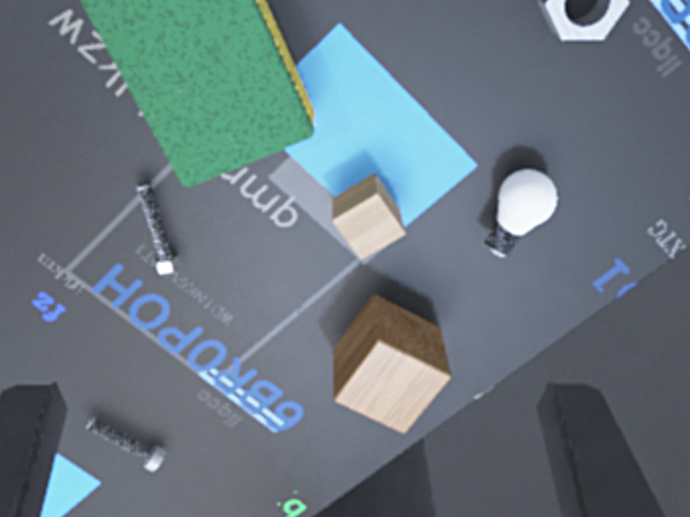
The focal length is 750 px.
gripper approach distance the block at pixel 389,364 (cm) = 10.4
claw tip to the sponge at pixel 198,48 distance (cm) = 16.9
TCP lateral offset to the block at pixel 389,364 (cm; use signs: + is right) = +3.2
